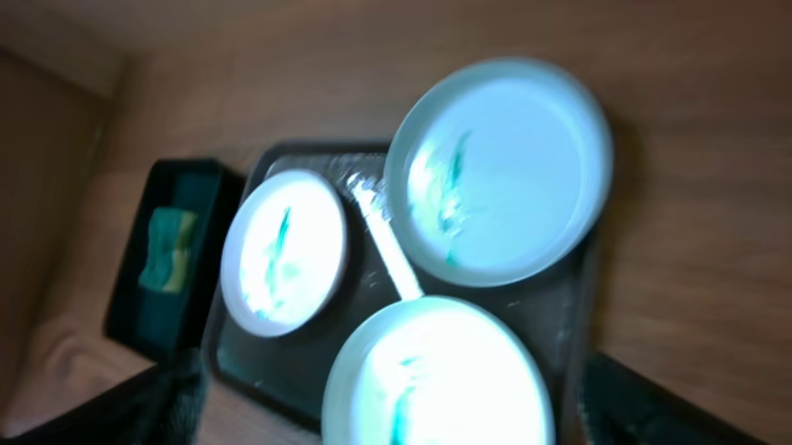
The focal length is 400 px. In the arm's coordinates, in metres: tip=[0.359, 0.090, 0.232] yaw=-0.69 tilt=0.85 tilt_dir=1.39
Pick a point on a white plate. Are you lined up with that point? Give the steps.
White plate: at (285, 249)
Spot straight below the gripper: (553, 349)
Offset right in the image ~ -0.280 m
Offset up in the image ~ 0.106 m
Image right, in the arm's axes = (cos(yaw), sin(yaw)) = (cos(-0.69), sin(-0.69)) = (0.771, -0.637)
Image up, in the arm's axes = (-sin(yaw), cos(yaw)) = (0.637, 0.771)
Move = offset right * image right + offset up * image up = -0.280 * (0.771, -0.637) + 0.106 * (0.637, 0.771) = (-0.148, 0.260) m
Target = tip + move = (0.359, 0.090) + (-0.148, 0.260) = (0.211, 0.350) m
Length of the move = sqrt((-0.148)**2 + 0.260**2) = 0.299 m
Lined up (within 0.02 m)? 0.299 >= 0.02, so no
